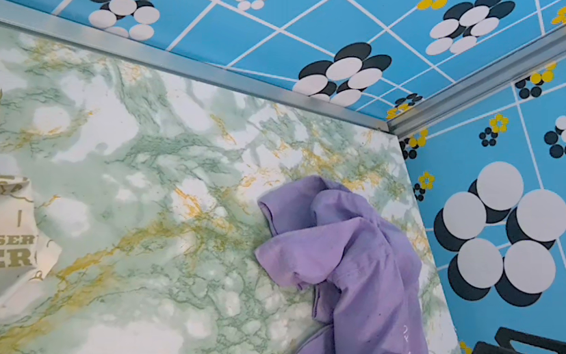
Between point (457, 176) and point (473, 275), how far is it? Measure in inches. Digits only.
6.4
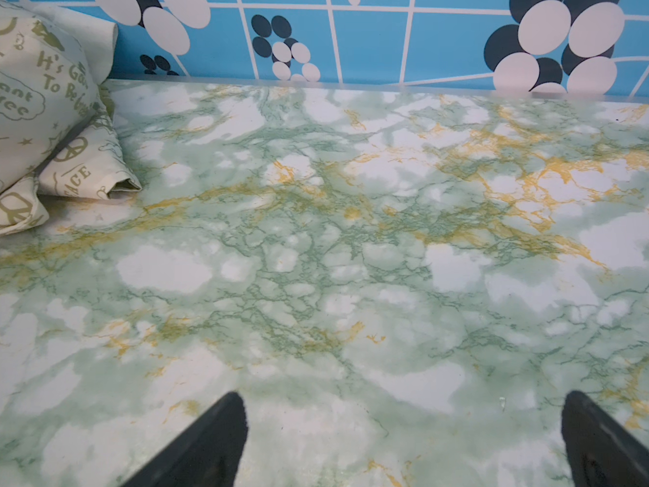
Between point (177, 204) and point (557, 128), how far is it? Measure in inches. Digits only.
15.5
